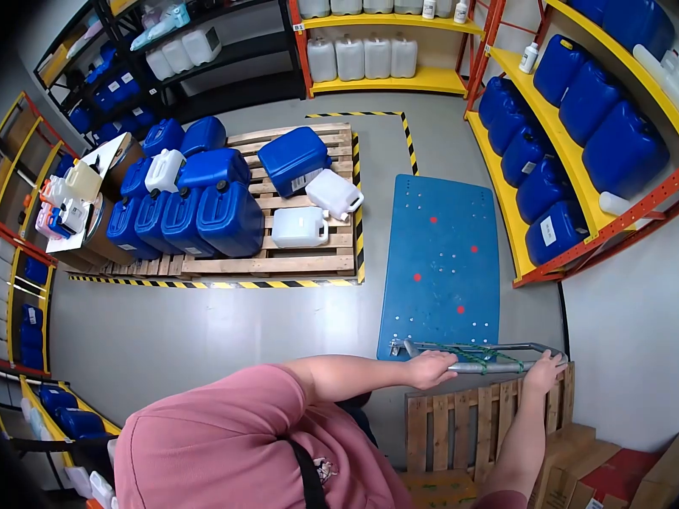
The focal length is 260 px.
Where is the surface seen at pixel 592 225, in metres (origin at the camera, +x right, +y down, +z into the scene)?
(1.016, -0.114, 0.676)

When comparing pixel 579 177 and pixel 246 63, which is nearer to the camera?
pixel 579 177

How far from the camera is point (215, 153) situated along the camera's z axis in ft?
4.78

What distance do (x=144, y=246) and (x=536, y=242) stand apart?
99.90 inches

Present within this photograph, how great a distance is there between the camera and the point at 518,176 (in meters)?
1.42

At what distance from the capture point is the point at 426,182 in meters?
1.49

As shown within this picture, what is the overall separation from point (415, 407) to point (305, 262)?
3.218 feet

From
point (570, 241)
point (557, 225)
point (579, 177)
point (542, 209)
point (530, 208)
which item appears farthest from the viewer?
point (530, 208)

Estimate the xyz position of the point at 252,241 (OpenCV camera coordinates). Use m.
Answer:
(-0.472, -0.071, 1.369)

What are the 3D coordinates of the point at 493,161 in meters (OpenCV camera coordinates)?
(1.102, -0.677, 1.566)

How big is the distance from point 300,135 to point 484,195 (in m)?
1.23

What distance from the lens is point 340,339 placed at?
57.17 inches

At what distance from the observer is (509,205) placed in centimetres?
147.7

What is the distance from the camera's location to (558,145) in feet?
2.64

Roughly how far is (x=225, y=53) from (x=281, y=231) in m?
2.00

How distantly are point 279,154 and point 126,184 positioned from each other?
124.1 centimetres

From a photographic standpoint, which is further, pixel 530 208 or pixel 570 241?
pixel 530 208

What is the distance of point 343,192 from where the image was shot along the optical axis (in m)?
1.46

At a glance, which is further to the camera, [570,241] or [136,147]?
[136,147]

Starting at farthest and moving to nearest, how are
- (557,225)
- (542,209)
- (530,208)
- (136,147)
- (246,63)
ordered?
(246,63) > (136,147) > (530,208) > (542,209) > (557,225)

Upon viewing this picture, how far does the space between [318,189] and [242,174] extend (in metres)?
0.49

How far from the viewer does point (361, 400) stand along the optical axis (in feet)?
4.14

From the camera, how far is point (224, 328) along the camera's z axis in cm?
159.9
